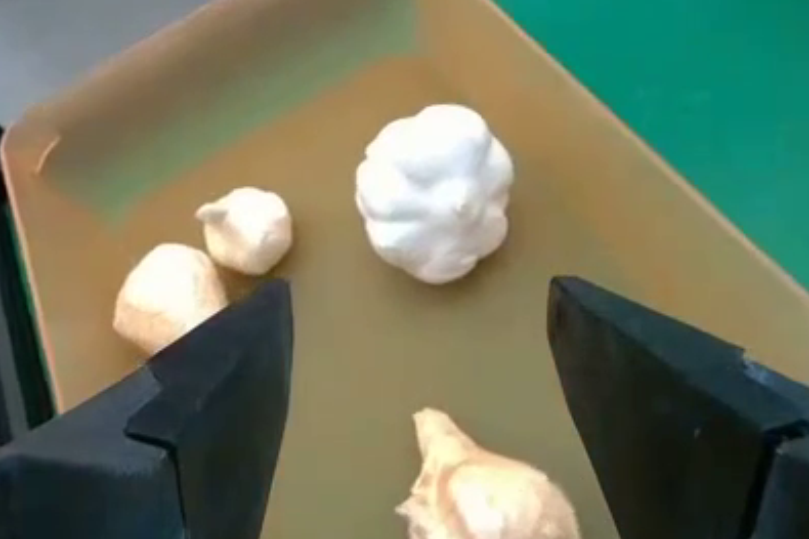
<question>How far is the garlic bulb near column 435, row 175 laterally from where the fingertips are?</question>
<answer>Just about 1.6 centimeters to the right.</answer>
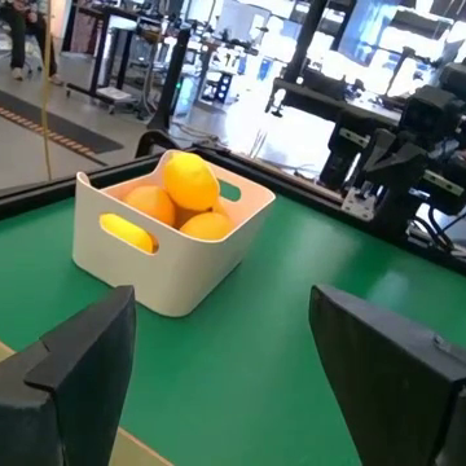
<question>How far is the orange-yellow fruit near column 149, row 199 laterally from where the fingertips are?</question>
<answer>Just about 4.4 centimeters to the left.</answer>
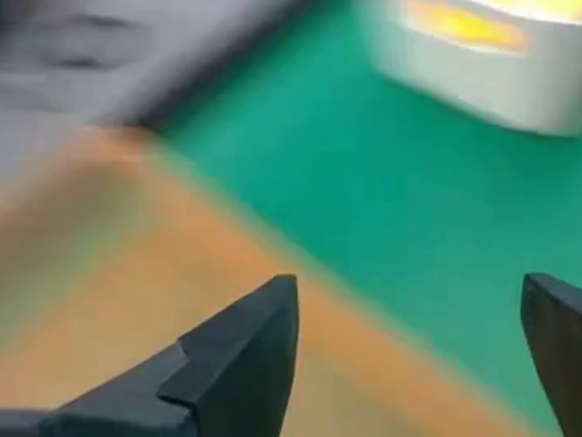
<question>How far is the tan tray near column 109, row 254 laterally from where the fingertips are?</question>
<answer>Just about 14.3 centimeters to the left.</answer>
